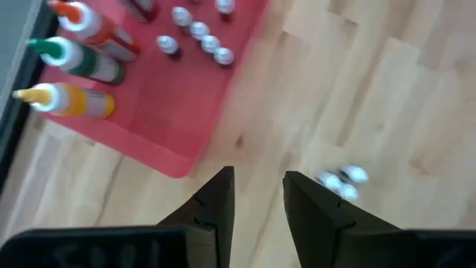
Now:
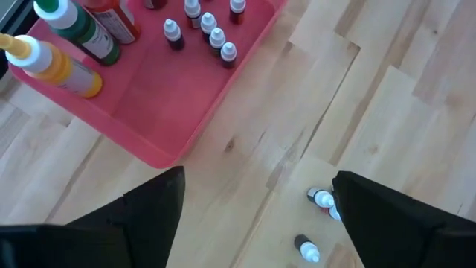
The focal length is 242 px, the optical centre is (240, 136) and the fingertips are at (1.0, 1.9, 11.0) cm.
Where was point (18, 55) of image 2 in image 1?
[43, 102]
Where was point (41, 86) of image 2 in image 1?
[66, 120]
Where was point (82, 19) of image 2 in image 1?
[86, 56]
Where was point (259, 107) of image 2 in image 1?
[262, 101]
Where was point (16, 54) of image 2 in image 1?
[41, 102]
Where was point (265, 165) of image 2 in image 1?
[275, 154]
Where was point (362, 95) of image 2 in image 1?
[363, 72]
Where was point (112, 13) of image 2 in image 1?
[111, 41]
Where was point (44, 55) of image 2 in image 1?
[63, 96]
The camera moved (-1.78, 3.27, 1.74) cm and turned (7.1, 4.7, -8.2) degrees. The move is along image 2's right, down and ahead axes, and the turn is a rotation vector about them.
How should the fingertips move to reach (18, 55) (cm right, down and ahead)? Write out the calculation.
Same point in image 1: (43, 102)
Lens distortion: small
Corrected for the turn = (43, 102) rotated by (-7.1, -4.7, 8.2) degrees = (17, 100)
Disparity in y = 100 − 55 = 45 px
Pixels from centre = 100 − 136 = -36 px
Depth = (focal length × move down − pixels from centre × move ahead) ÷ disparity = (242 × 3.27 − (-36) × 1.74) ÷ 45 = (791.34 − (-62.64)) ÷ 45 = 853.98 ÷ 45 = 19.0 cm
Right of the camera ≈ -17.6 cm
Down from the camera ≈ -6.4 cm
Offset = (right, down, depth) − fingertips = (-17.6, -6.4, 19.0) − (1.0, 1.9, 11.0) = (-18.6, -8.3, 8.0) cm
Between the fingers? no
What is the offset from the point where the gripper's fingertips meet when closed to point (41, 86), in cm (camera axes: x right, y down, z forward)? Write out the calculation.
Same point in image 1: (66, 120)
Lens distortion: small
Corrected for the turn = (66, 120) rotated by (-7.1, -4.7, 8.2) degrees = (38, 122)
Disparity in y = 122 − 86 = 36 px
Pixels from centre = 122 − 136 = -14 px
Depth = (focal length × move down − pixels from centre × move ahead) ÷ disparity = (242 × 3.27 − (-14) × 1.74) ÷ 36 = (791.34 − (-24.36)) ÷ 36 = 815.7 ÷ 36 = 22.7 cm
Right of the camera ≈ -19.0 cm
Down from the camera ≈ -4.7 cm
Offset = (right, down, depth) − fingertips = (-19.0, -4.7, 22.7) − (1.0, 1.9, 11.0) = (-20.0, -6.6, 11.7) cm
Between the fingers? no
